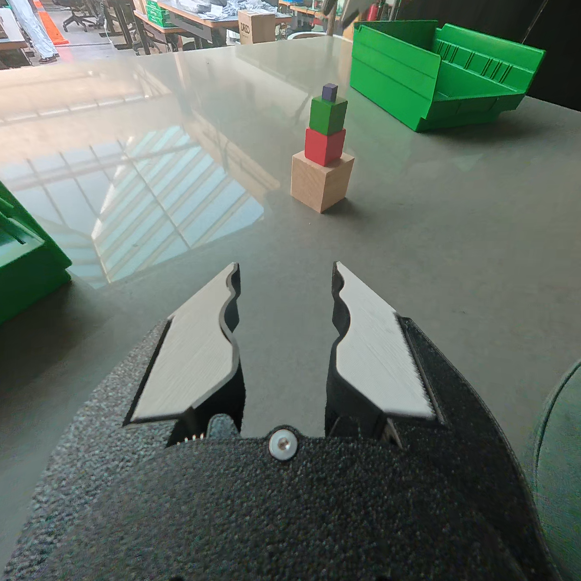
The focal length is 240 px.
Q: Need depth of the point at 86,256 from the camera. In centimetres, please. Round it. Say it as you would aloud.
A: twenty-four centimetres
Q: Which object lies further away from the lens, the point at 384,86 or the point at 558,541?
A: the point at 384,86
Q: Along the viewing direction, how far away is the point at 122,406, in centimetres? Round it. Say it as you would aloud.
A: six centimetres
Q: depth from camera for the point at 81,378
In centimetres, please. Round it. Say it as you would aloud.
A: eighteen centimetres
